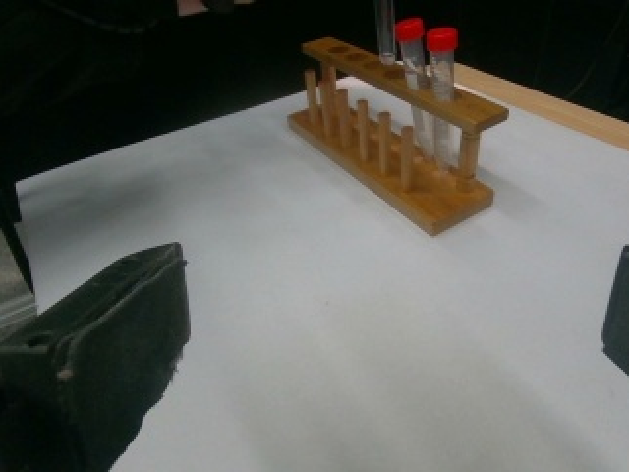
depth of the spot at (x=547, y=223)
322 millimeters
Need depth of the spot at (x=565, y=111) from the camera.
496 millimeters
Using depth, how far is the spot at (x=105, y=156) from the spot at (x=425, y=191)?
352 millimeters
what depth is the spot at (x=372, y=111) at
495 millimeters
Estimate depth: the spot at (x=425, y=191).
347 millimeters
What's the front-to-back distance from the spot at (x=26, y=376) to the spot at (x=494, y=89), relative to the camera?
501 millimeters
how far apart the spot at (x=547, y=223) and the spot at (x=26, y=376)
345 millimeters
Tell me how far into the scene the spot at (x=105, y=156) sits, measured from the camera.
486 millimeters
